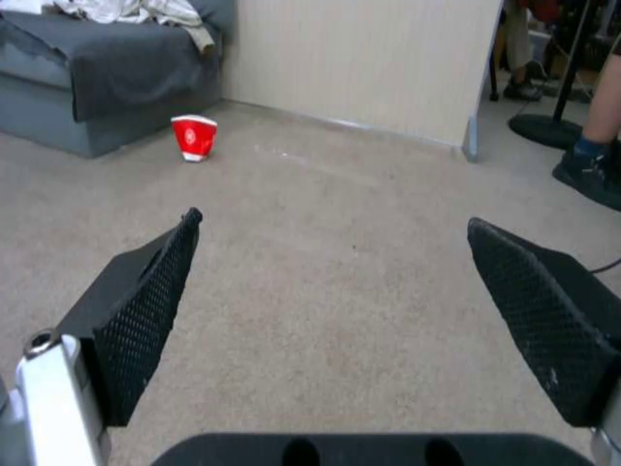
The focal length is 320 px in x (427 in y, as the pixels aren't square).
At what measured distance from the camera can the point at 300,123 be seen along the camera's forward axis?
1404 millimetres

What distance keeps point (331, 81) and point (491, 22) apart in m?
0.637

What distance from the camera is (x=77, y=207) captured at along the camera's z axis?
80.6cm

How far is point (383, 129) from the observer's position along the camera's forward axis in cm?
140.1

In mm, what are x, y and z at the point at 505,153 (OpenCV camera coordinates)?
(829, -261, 1331)

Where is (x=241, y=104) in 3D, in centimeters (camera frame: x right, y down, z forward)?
(-34.3, -48.4, 155.2)

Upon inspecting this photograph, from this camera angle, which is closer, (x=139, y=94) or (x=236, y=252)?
(x=236, y=252)

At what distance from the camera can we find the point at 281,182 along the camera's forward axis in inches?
38.85

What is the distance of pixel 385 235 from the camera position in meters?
0.801

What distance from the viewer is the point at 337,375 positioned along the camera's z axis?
0.492 meters

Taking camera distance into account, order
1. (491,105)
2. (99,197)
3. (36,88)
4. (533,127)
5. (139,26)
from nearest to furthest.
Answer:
(99,197) < (36,88) < (139,26) < (533,127) < (491,105)

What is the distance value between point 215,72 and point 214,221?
0.838 meters

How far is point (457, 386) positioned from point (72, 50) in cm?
110.2

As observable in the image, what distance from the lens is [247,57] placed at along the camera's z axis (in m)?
1.469

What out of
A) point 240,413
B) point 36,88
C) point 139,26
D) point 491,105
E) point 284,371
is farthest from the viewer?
point 491,105

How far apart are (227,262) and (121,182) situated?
470 mm

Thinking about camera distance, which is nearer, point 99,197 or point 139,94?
point 99,197

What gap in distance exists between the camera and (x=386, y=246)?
0.767m

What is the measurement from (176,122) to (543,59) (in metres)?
3.223

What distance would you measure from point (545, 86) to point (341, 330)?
2934 millimetres

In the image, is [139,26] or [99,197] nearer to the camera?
[99,197]

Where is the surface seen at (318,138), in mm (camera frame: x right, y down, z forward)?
(31, -294, 1285)

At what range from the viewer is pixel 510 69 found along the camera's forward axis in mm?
2058
